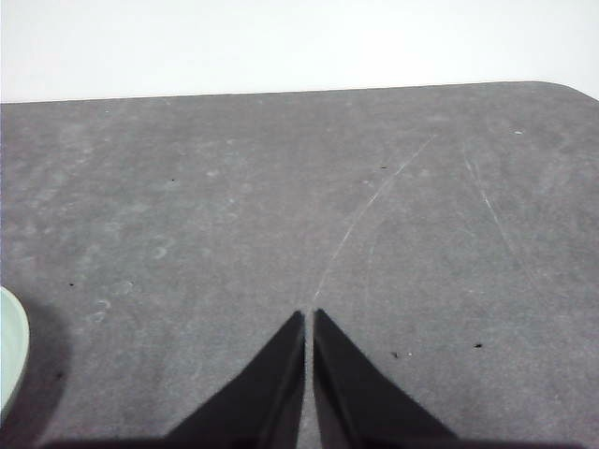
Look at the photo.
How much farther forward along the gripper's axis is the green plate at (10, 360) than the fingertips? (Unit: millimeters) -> I'd say 93 millimeters.
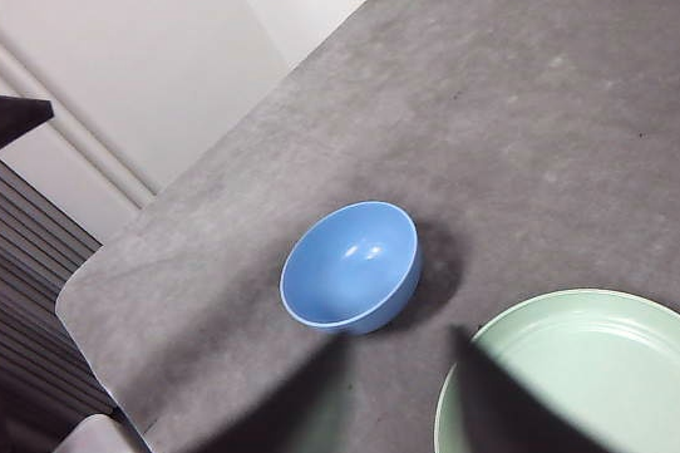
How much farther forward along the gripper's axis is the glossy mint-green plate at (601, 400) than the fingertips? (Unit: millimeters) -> I'd say 212 millimeters.
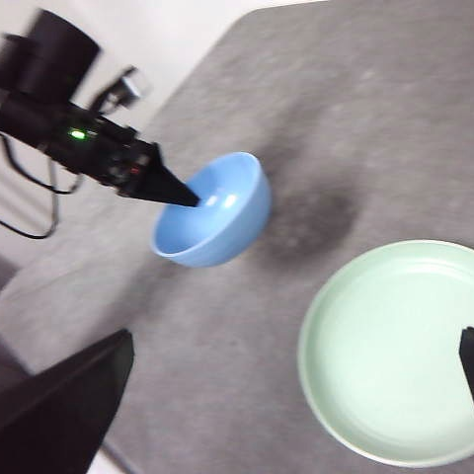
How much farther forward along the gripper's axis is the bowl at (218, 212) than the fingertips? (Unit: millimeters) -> I'd say 381 millimeters.
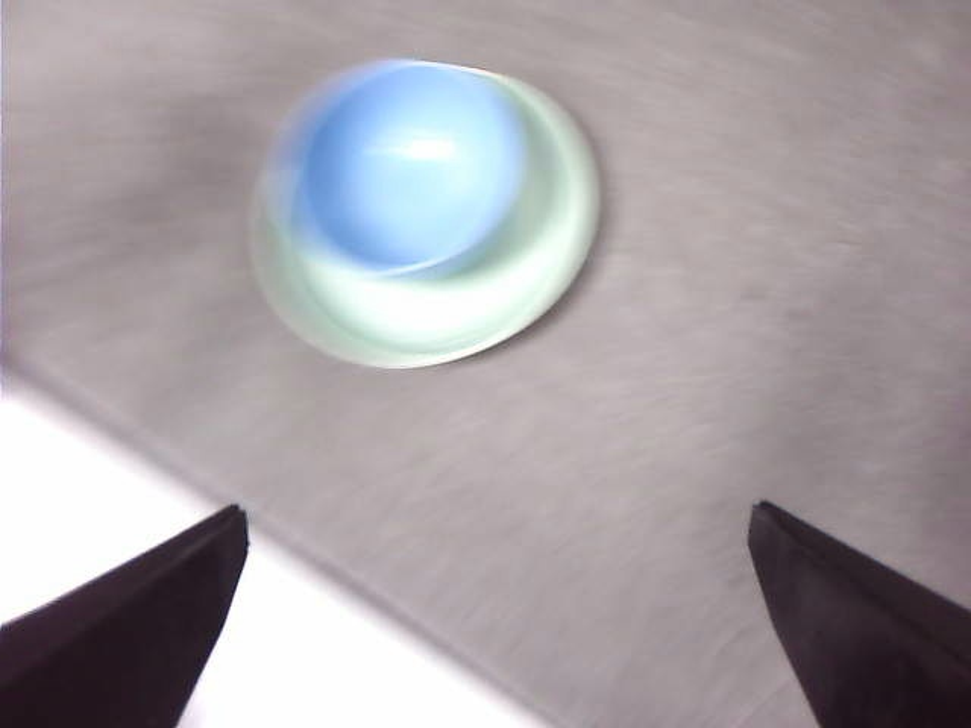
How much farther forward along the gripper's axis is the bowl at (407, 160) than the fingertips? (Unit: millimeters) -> I'd say 341 millimeters.
